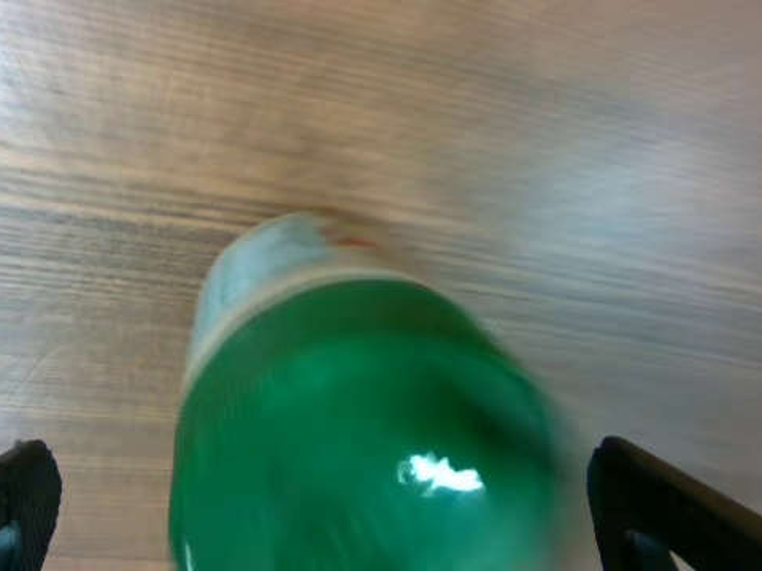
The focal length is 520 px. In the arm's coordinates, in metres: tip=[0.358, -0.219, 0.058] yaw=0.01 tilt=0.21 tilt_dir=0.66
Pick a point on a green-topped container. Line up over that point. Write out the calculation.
Green-topped container: at (357, 421)
Where the gripper would land: (285, 321)
Gap right in the picture ≈ 0.002 m
Gap up in the picture ≈ 0.022 m, ignoring height (the point only appears below the landing spot because of the viewpoint)
Picture right, in the arm's axes = (cos(yaw), sin(yaw)) = (cos(0.01), sin(0.01)) = (1.000, 0.010)
Picture up, in the arm's axes = (-sin(yaw), cos(yaw)) = (-0.010, 1.000)
Move = gap right * picture right + gap up * picture up = 0.002 * (1.000, 0.010) + 0.022 * (-0.010, 1.000) = (0.002, 0.022) m
New position = tip + move = (0.358, -0.219) + (0.002, 0.022) = (0.360, -0.197) m
Length of the move = sqrt(0.002^2 + 0.022^2) = 0.022 m
Lined up to begin with (within 0.02 m)? 0.022 >= 0.02, so no
